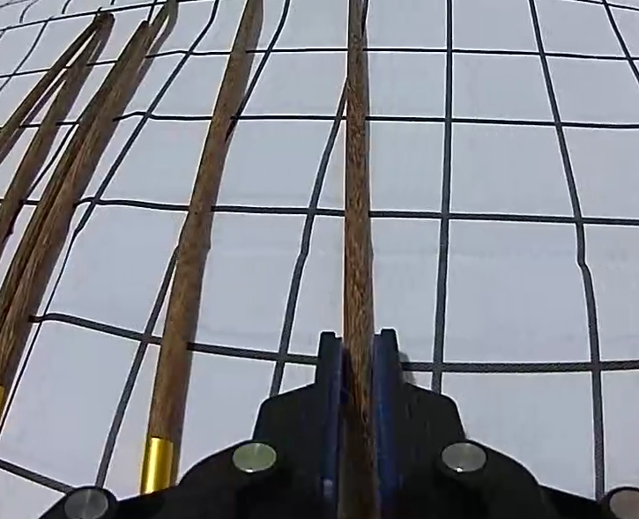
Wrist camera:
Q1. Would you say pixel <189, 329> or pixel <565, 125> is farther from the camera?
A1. pixel <565, 125>

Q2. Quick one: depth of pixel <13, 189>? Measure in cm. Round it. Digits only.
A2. 19

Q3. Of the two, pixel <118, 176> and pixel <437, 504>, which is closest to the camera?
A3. pixel <437, 504>

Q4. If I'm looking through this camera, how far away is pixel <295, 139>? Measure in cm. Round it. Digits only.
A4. 19

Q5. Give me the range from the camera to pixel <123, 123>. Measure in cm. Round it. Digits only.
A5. 21

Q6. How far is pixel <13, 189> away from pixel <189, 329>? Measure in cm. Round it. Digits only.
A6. 11

